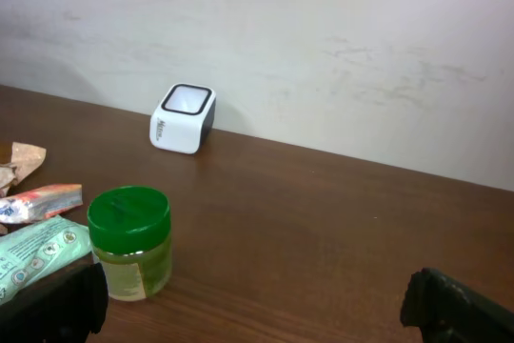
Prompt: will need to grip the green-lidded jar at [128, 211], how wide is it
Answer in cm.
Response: around 6.1 cm

